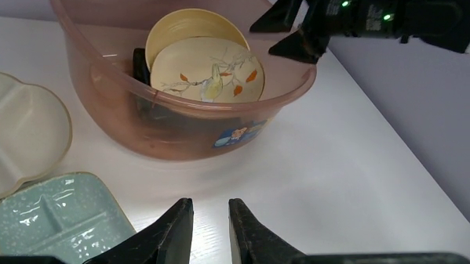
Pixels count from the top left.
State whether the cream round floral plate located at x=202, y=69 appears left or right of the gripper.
Left.
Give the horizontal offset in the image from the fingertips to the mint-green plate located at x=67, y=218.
Best guess: 18.3 centimeters left.
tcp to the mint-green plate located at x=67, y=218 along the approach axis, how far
11.0 centimeters ahead.
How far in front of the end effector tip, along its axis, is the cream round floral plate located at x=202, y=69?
Roughly 39.8 centimeters.
